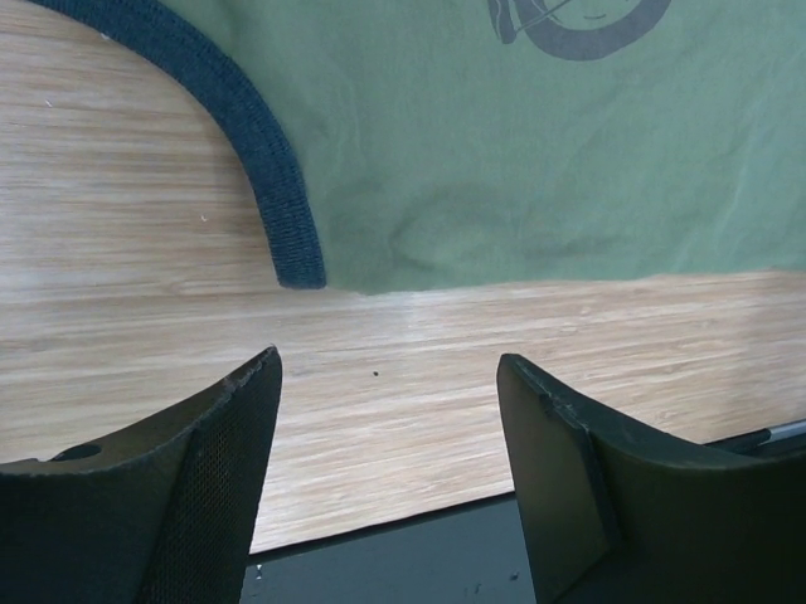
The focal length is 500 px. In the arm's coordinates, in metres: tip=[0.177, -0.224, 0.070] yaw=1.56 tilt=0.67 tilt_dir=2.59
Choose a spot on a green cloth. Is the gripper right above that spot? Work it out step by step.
Green cloth: at (469, 157)
Where the gripper would land: (337, 306)
Gap right in the picture ~ 0.057 m
Gap up in the picture ~ 0.059 m
Picture right, in the arm's axes = (cos(yaw), sin(yaw)) = (cos(1.56), sin(1.56)) = (0.011, 1.000)
Picture up, in the arm's axes = (-sin(yaw), cos(yaw)) = (-1.000, 0.011)
Move = gap right * picture right + gap up * picture up = 0.057 * (0.011, 1.000) + 0.059 * (-1.000, 0.011) = (-0.058, 0.058) m
New position = tip + move = (0.177, -0.224) + (-0.058, 0.058) = (0.119, -0.166) m
Length of the move = sqrt((-0.058)**2 + 0.058**2) = 0.082 m
Lined up (within 0.02 m)? 0.082 >= 0.02, so no
